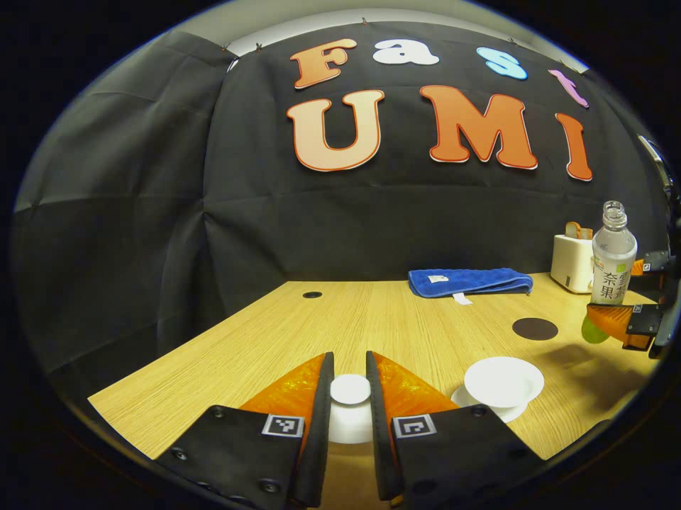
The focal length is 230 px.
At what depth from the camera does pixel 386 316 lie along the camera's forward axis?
49.3 centimetres

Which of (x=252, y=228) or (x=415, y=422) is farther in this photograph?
(x=252, y=228)

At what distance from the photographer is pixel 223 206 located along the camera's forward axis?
0.725 meters

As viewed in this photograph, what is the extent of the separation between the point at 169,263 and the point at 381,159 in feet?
2.463

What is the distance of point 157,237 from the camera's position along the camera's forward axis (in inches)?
19.47

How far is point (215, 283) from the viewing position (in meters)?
0.788

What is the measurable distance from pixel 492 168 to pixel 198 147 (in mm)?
994

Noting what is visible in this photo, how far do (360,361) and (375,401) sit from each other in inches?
10.33

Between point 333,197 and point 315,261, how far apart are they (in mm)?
259

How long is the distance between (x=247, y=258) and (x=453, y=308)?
70.4 cm

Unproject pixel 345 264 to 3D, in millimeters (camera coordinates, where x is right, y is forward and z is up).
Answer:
(18, 785, -38)

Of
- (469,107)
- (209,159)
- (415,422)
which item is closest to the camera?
(415,422)

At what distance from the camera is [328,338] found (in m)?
0.406

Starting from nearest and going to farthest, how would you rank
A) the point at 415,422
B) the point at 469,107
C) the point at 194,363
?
1. the point at 415,422
2. the point at 194,363
3. the point at 469,107

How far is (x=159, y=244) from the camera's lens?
502 millimetres

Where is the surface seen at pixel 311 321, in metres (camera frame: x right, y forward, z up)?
(-0.066, 0.490, -0.172)

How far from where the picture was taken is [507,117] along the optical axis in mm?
454

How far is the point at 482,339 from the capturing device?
1.072 ft

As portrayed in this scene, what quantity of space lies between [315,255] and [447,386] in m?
0.637

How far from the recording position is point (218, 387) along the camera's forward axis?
0.231 metres

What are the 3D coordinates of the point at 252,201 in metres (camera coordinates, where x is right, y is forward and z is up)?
(-0.309, 0.732, 0.213)

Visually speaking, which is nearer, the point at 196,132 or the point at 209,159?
the point at 196,132
